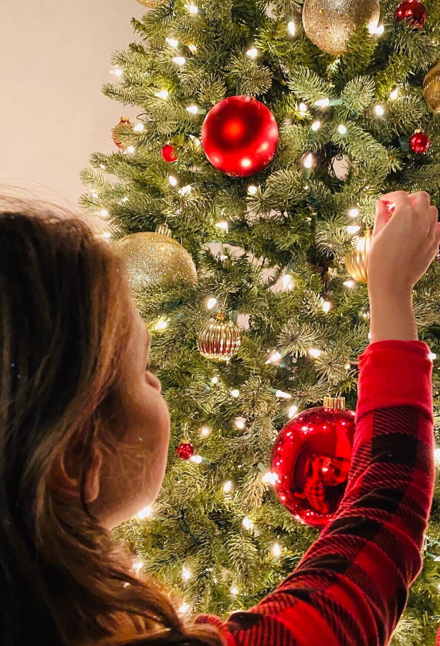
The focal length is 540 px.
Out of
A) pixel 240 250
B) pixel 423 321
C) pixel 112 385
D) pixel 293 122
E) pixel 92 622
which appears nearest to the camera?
pixel 92 622

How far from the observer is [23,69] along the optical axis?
180 centimetres

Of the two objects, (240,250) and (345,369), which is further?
(240,250)

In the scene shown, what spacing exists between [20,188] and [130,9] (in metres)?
1.75

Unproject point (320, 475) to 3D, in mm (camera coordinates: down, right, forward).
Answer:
(171, 113, 596)

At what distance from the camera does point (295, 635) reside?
0.33m

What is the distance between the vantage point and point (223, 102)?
76 centimetres

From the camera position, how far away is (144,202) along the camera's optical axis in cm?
93

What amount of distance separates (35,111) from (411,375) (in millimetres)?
1733

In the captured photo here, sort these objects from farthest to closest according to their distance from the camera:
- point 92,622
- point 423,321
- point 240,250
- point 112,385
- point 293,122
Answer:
point 240,250 → point 293,122 → point 423,321 → point 112,385 → point 92,622

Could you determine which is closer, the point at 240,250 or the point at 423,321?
the point at 423,321

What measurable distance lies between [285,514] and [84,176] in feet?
2.48

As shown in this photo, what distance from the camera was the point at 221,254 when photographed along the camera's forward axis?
39.9 inches

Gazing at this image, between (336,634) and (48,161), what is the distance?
1.81 meters

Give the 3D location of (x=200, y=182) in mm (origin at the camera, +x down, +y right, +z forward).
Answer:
(-236, -32, 913)

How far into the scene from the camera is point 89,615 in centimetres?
33

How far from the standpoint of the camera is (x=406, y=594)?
39 centimetres

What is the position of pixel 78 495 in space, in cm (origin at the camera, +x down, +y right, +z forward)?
(12, -10, 37)

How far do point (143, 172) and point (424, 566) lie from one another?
81 cm

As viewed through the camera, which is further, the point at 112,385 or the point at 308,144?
the point at 308,144

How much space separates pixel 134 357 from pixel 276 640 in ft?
0.73

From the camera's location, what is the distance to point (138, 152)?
42.4 inches

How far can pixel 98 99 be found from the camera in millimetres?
1898
